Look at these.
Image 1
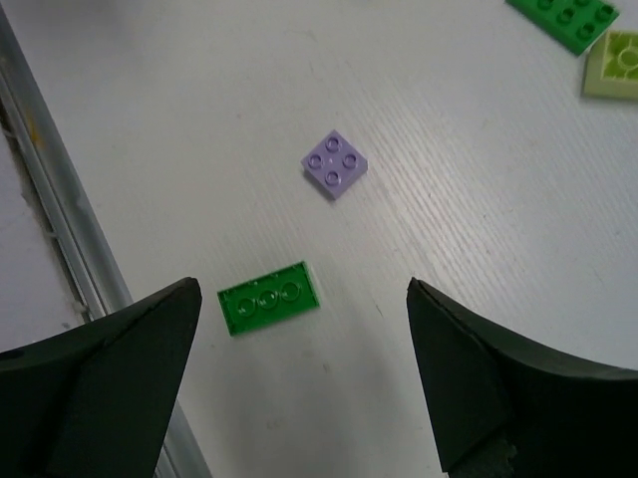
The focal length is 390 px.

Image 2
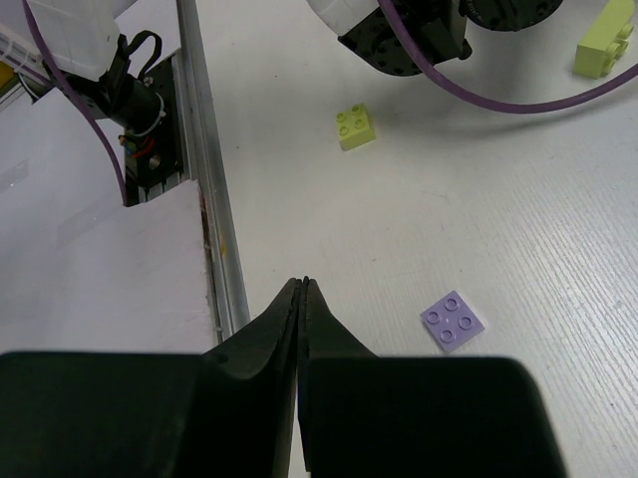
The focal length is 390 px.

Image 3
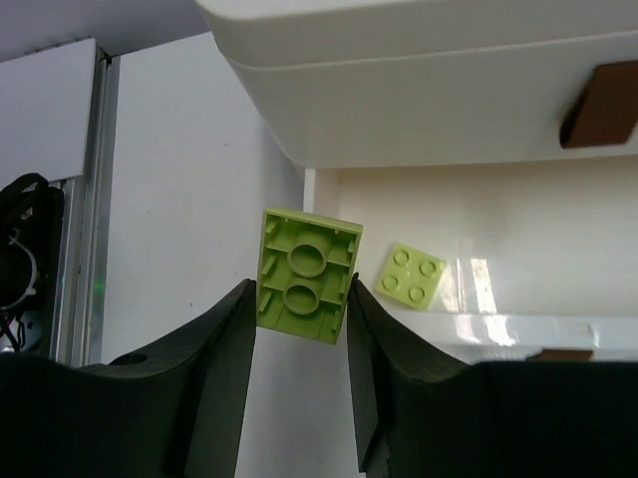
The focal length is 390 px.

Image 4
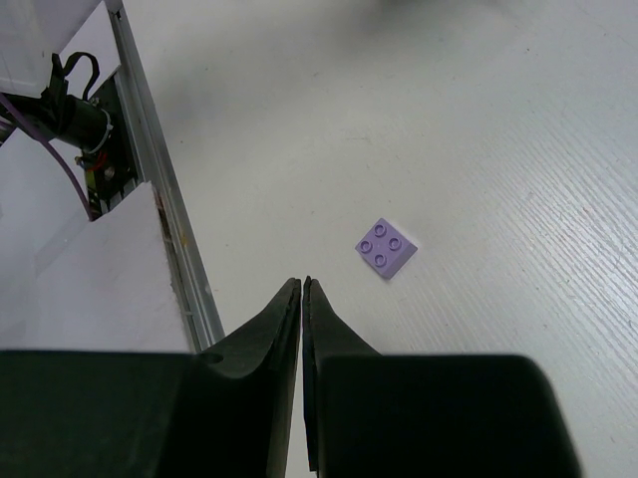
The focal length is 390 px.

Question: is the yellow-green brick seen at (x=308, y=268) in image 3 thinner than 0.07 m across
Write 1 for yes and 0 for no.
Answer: 1

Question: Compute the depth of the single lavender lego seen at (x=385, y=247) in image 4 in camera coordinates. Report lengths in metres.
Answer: 0.286 m

